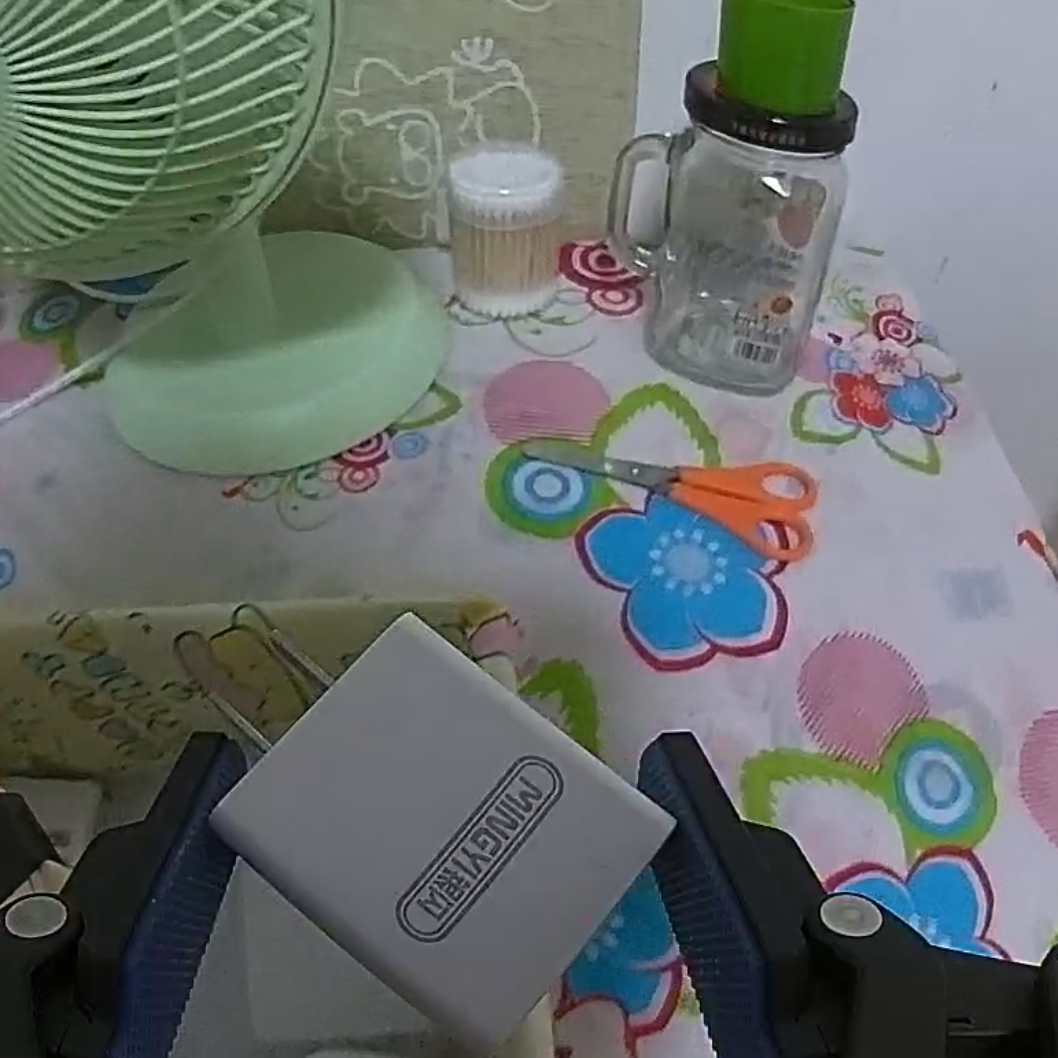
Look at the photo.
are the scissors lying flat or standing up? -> They're lying flat on the tablecloth.
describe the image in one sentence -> A gripper holds a grey square box marked MINGYI over a table with a floral cloth, where a green fan, a tub of cotton swabs, a glass mug jar and orange-handled scissors are set out.
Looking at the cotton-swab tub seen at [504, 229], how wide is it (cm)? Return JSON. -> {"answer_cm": 5.2}
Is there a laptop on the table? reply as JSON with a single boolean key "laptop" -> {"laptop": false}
